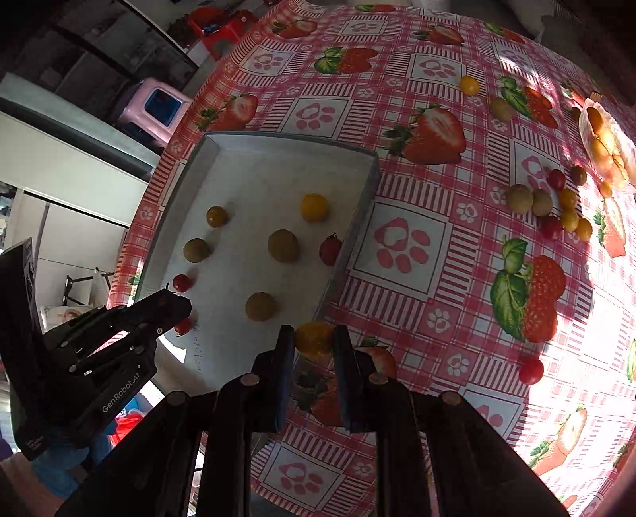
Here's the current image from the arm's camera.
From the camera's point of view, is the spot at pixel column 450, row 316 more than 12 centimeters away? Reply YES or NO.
YES.
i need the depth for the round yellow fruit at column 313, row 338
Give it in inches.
4.5 inches.
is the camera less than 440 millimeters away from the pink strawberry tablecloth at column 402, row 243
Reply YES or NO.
YES.
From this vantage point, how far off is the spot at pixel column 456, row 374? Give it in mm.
155 millimeters.
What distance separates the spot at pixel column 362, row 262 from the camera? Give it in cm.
19.4 centimeters.
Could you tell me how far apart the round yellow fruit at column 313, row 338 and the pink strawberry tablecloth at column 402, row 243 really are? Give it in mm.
114 millimeters.
